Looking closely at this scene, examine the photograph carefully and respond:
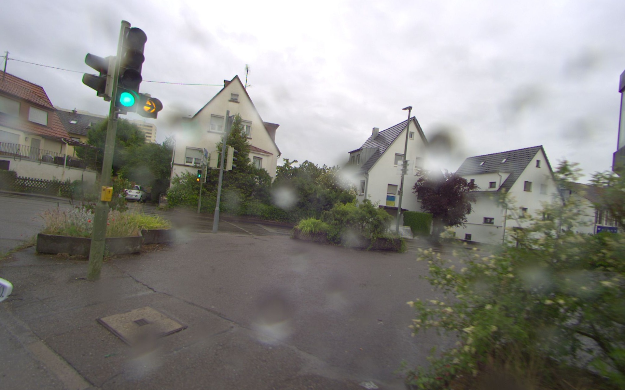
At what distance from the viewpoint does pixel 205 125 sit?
2586 centimetres

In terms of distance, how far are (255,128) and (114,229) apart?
21948mm

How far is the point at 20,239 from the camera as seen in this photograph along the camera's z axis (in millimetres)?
7334

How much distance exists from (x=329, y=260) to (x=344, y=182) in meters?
20.0

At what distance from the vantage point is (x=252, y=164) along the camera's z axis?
26246 millimetres

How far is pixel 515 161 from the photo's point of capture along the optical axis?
1451 inches

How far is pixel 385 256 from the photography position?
9.95 m

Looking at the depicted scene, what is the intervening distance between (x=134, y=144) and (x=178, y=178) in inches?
723

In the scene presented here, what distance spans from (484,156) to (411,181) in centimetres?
1795

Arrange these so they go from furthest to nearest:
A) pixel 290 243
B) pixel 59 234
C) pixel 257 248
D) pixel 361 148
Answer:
pixel 361 148, pixel 290 243, pixel 257 248, pixel 59 234

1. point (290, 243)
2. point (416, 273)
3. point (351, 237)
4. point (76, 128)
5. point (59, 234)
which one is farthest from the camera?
point (76, 128)

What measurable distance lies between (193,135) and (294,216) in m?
10.2

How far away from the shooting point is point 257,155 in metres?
26.6

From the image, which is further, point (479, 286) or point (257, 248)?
point (257, 248)

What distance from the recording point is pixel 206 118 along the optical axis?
25.9 meters

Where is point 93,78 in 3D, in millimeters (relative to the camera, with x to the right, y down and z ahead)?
(-2907, -1596, 4246)

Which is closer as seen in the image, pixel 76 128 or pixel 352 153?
pixel 352 153

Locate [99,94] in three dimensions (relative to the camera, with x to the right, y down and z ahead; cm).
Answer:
(-310, -153, 464)

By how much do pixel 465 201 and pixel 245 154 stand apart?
62.7ft

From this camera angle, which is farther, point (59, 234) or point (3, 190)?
point (3, 190)

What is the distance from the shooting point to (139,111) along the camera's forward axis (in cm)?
448

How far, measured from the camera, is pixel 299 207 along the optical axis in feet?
81.5

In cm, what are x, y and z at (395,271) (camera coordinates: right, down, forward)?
(184, 148, 726)
